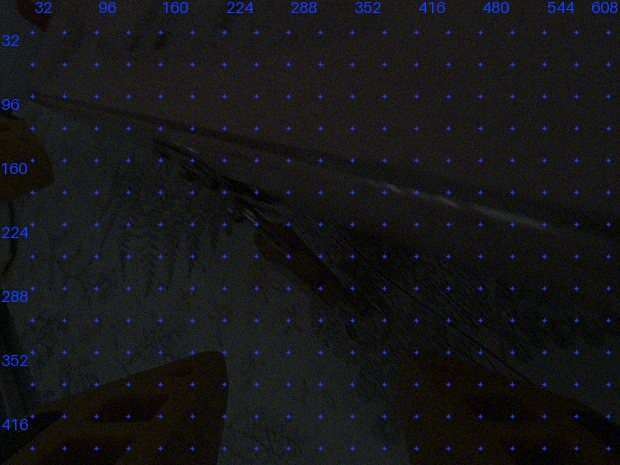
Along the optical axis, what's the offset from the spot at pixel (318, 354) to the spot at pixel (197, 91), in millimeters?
-70
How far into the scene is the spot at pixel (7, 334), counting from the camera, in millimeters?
326
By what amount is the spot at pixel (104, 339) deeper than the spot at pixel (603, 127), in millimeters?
200
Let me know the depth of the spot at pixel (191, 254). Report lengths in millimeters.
202
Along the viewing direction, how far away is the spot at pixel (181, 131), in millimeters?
70
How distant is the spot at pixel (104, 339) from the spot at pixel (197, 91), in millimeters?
213
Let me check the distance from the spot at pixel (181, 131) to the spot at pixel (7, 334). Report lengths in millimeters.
366
